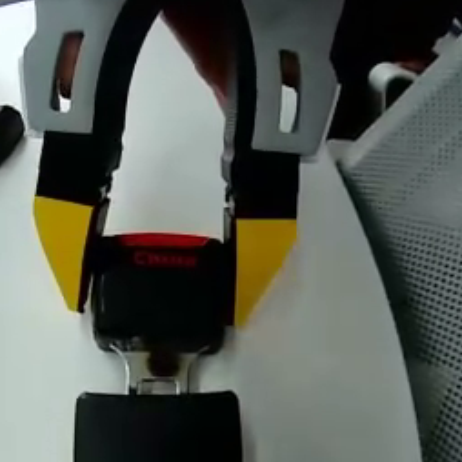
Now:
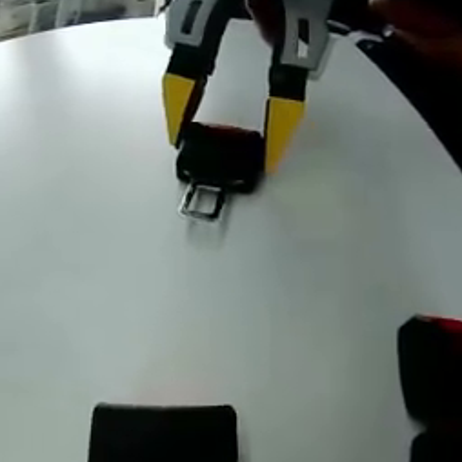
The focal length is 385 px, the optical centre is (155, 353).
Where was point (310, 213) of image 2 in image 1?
hidden
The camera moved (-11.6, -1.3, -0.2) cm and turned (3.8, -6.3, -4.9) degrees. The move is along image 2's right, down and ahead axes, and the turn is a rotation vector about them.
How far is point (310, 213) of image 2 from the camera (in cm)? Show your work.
In image 1: hidden, so can't triangulate
Depth by eye ≈ 20.3 cm
